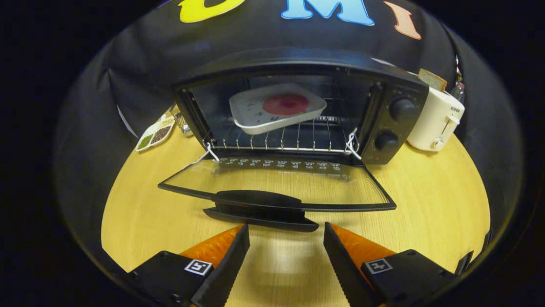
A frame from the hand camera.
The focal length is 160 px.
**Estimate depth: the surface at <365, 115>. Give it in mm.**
Around 182 mm

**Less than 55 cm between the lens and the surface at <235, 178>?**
Yes

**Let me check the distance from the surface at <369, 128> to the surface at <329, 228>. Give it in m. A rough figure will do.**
Around 0.16 m

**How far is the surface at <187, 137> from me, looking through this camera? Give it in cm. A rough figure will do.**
Around 39 cm

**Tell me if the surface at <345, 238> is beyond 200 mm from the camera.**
No

